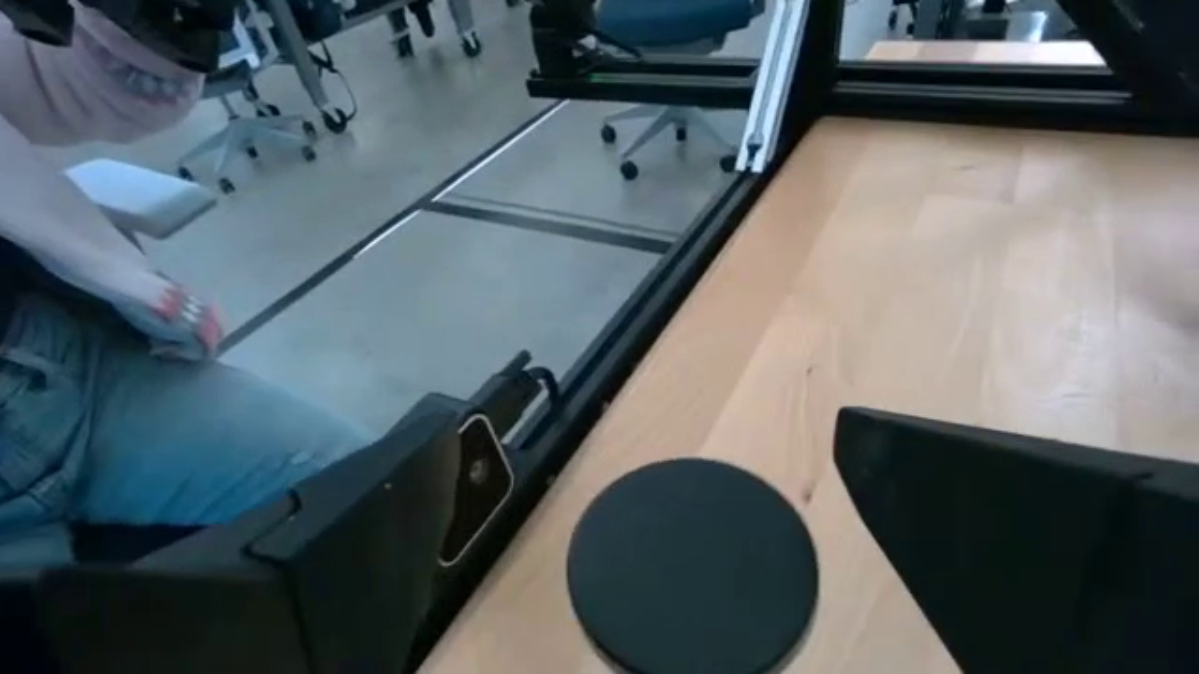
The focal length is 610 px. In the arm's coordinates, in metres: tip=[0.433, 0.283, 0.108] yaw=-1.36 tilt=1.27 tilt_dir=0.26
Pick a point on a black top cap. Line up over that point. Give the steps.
Black top cap: at (694, 560)
Where the gripper would land: (666, 503)
Gap right in the picture ≈ 0.005 m
Gap up in the picture ≈ -0.012 m
Picture right, in the arm's axes = (cos(yaw), sin(yaw)) = (cos(-1.36), sin(-1.36)) = (0.209, -0.978)
Picture up, in the arm's axes = (-sin(yaw), cos(yaw)) = (0.978, 0.209)
Move = gap right × picture right + gap up × picture up = 0.005 × (0.209, -0.978) + (-0.012) × (0.978, 0.209) = (-0.011, -0.007) m
Target = tip + move = (0.433, 0.283) + (-0.011, -0.007) = (0.422, 0.276) m
Distance to move = √((-0.011)² + (-0.007)²) = 0.013 m
Lined up before the move (within 0.02 m)? 0.013 < 0.02, so yes
